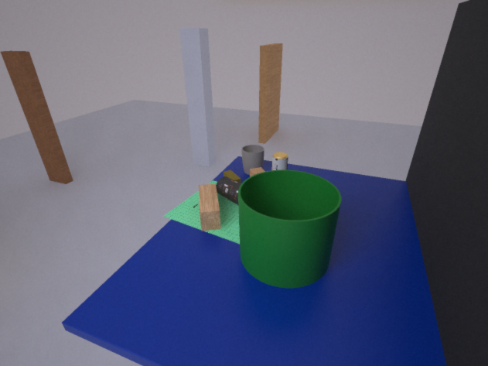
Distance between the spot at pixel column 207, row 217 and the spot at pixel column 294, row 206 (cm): 24.3
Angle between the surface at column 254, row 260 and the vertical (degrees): 1
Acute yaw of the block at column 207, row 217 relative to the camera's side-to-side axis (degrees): 81
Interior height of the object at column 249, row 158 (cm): 9.4
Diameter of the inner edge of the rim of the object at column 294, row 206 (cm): 21.9
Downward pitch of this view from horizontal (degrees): 28
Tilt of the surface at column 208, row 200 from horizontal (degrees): 0
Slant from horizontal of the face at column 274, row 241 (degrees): 89
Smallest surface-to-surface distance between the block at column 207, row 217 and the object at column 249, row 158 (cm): 21.4
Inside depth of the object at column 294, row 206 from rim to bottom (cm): 17.9
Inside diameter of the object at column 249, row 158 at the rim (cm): 8.1
